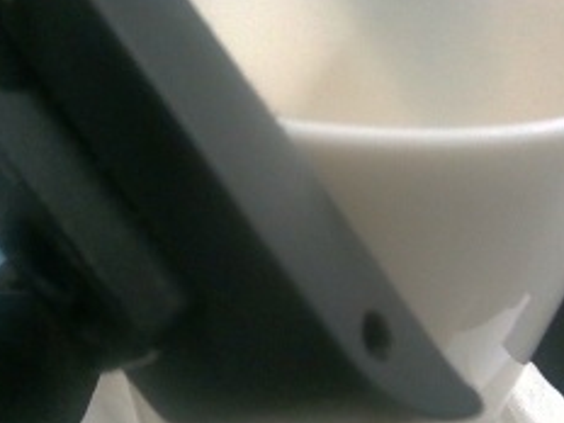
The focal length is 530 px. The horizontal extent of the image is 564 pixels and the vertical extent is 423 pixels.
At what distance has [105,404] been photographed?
200 mm

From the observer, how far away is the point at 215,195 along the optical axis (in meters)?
0.045

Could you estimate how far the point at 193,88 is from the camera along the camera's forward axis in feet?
0.167

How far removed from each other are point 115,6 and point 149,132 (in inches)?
0.49

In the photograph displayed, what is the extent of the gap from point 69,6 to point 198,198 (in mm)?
22

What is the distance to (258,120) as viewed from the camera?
0.182 ft

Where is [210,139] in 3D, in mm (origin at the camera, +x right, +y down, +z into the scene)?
(-7, -7, 50)

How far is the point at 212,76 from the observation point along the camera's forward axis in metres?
0.054

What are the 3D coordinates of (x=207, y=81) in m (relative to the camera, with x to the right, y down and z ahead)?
(-0.008, -0.013, 0.053)

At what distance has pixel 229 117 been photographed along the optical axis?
2.07 inches

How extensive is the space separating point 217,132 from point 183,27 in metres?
0.012

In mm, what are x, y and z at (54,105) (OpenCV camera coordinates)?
(-24, -11, 54)

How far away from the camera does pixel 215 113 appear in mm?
51

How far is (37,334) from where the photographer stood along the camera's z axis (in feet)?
0.213

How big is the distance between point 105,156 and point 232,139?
13 millimetres

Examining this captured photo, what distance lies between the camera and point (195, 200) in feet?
0.153
